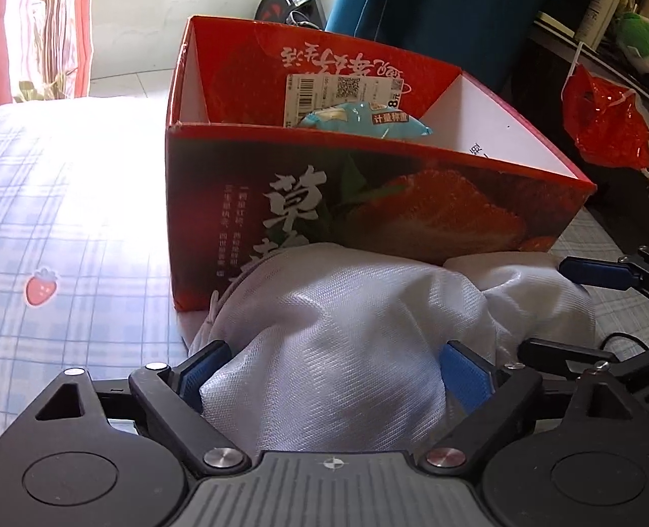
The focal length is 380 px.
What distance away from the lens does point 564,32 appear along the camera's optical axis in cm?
44.9

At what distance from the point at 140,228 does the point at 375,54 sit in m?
0.284

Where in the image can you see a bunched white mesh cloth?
(341,320)

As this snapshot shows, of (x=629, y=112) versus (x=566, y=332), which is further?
(x=629, y=112)

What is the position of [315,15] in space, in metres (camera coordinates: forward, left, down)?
(1.314, 0.042, -1.018)

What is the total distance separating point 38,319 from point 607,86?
680mm

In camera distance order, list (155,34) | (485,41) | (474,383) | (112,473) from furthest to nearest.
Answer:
(155,34) > (485,41) > (474,383) > (112,473)

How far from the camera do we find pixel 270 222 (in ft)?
0.616

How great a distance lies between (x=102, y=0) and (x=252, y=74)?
5.589 ft

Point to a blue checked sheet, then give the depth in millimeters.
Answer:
[38,218], 241 millimeters

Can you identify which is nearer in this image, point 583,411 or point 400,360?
point 583,411

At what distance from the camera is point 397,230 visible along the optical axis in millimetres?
217

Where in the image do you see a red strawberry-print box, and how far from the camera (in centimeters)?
(391,209), 20.2 centimeters

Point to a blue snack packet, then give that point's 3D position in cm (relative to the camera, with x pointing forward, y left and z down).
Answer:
(366, 117), at (32.4, -3.8, -13.2)

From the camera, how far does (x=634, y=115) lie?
37.3cm

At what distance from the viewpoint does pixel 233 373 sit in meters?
0.117

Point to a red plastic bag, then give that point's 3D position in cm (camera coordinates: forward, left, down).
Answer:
[603, 128], at (39.0, -38.1, -18.4)

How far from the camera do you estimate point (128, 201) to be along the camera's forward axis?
0.924 feet

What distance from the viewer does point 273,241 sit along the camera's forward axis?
0.197m

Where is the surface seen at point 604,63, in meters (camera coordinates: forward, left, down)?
(0.408, -0.438, -0.313)

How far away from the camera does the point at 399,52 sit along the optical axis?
353 mm

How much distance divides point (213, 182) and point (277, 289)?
5.8 centimetres
